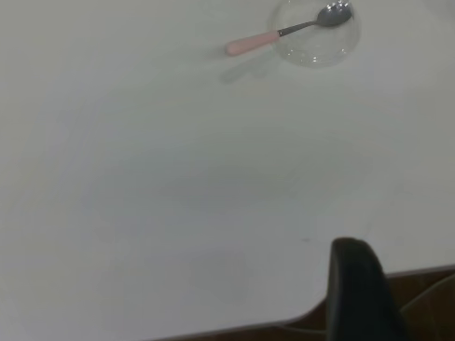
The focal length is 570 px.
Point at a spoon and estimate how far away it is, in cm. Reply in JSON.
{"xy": [335, 13], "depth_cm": 56.4}
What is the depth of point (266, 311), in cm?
44.7
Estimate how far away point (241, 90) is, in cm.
53.4
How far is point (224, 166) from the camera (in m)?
0.50
